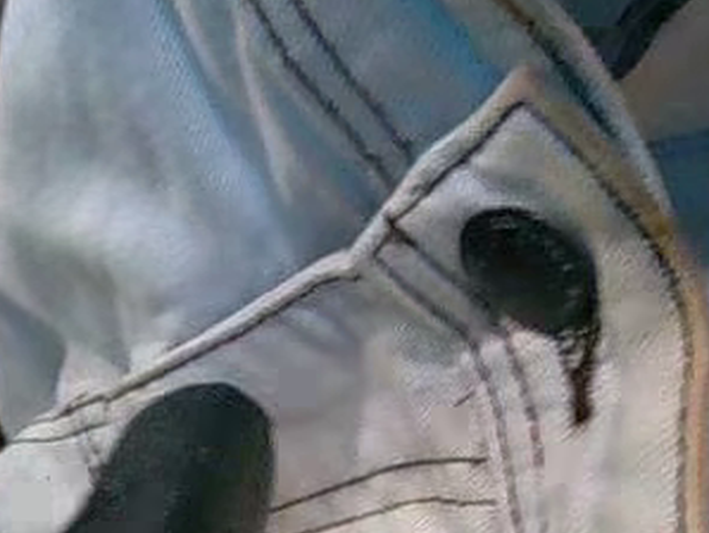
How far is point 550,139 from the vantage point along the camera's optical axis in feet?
0.30

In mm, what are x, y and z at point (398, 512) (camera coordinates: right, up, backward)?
(6, -32, -125)

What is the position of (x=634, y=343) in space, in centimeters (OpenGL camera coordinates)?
(2.6, -0.7, -8.8)

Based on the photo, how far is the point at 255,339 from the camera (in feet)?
0.46

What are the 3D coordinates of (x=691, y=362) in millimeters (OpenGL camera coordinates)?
(29, -8, -83)

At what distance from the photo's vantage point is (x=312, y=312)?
130mm

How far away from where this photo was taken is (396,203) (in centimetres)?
10.8

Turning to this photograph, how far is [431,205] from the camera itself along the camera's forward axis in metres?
0.10

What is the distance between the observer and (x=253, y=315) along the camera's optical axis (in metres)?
0.14

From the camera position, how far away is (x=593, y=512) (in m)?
0.09

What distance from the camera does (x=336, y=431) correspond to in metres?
0.13

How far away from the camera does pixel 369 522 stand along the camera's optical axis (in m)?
0.13
